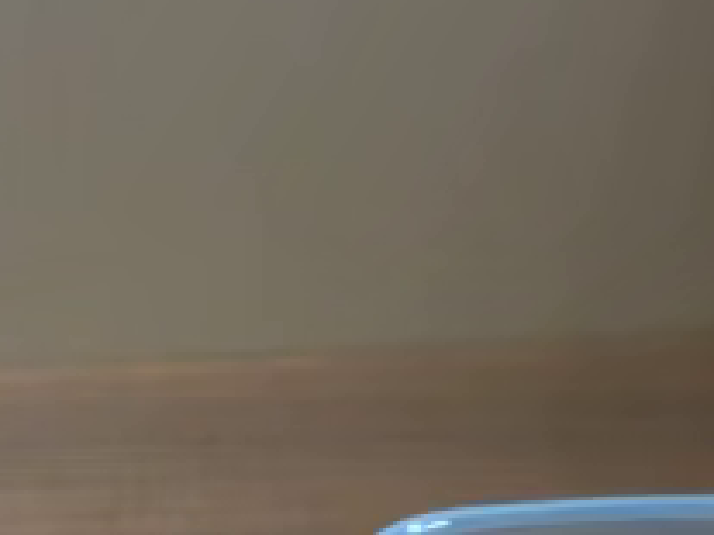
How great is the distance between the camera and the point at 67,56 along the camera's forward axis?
57.6 cm

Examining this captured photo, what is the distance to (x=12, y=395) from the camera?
599mm

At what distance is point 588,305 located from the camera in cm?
63.2

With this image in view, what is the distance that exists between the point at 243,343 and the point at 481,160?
16.6 centimetres

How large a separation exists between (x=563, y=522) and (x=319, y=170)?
307 millimetres

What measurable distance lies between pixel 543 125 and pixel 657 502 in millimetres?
295

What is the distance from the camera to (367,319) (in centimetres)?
63.1

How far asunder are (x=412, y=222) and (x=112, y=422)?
192 mm

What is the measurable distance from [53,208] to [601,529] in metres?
0.376

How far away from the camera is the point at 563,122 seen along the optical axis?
0.596 metres

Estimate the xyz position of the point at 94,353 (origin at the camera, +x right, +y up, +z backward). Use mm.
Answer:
(-151, -50, -633)

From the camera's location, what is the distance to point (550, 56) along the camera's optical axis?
584 millimetres

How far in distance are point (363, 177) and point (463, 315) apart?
0.322 feet

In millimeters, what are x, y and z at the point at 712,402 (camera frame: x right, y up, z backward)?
(174, -67, -555)

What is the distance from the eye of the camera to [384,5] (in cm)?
57.2

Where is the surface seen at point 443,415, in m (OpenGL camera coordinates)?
(0.042, -0.074, -0.555)

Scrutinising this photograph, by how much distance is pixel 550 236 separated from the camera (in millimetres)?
618

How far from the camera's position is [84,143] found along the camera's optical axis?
1.938 ft
